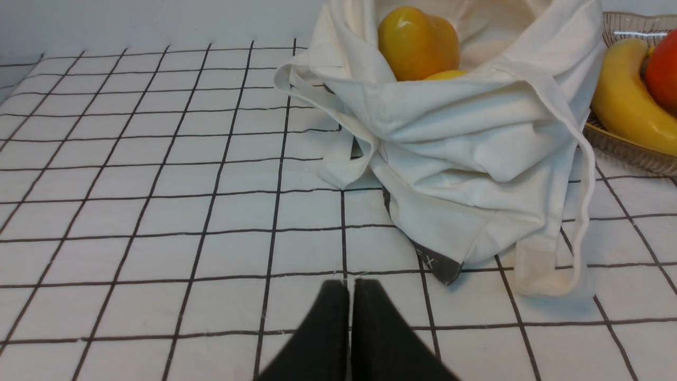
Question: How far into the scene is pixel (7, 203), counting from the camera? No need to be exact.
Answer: 35 cm

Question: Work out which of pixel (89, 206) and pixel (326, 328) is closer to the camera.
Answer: Pixel (326, 328)

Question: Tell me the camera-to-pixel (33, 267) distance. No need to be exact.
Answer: 30 cm

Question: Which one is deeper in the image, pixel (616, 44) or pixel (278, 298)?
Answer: Pixel (616, 44)

